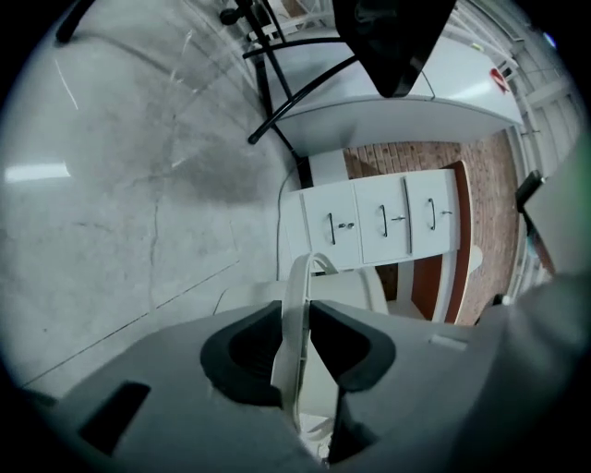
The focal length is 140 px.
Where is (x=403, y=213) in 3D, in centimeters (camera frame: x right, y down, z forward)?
(38.7, -6.9, 42.7)

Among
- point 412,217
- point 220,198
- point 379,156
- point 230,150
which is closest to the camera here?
point 220,198

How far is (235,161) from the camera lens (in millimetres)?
279

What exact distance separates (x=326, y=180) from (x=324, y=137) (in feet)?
1.06

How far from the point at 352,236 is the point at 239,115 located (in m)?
0.53

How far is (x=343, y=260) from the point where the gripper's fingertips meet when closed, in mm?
437

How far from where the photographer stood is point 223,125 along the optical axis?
24.1 cm

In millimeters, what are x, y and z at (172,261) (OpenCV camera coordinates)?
(-150, 35, 136)

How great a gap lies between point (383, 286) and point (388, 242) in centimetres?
80.4

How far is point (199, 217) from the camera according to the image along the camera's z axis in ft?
0.60

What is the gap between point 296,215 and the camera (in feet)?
1.73

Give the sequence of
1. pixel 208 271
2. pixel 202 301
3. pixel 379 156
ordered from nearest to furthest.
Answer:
pixel 202 301 → pixel 208 271 → pixel 379 156

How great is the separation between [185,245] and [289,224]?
40.5 cm

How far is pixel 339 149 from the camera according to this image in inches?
34.45

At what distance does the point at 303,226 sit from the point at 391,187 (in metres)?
0.36

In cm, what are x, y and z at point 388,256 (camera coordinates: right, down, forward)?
(34.7, 8.7, 46.3)

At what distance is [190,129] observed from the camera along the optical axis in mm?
162

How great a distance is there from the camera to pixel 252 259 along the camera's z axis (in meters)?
0.31

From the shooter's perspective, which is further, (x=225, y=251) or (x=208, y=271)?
(x=225, y=251)

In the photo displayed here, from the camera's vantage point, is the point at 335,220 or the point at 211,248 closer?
the point at 211,248

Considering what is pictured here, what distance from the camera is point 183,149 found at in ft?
0.51

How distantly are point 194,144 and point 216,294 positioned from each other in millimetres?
245

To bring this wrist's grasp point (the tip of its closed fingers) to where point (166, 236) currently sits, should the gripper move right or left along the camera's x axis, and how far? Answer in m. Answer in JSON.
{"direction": "left", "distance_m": 0.163}

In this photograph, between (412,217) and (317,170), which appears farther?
(317,170)

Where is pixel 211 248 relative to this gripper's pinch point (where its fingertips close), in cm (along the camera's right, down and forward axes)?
(-14.1, -2.9, 9.3)

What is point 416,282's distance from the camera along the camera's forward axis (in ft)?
2.47

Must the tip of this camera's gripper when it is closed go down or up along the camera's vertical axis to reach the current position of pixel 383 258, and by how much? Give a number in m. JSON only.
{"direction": "down", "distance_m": 0.041}
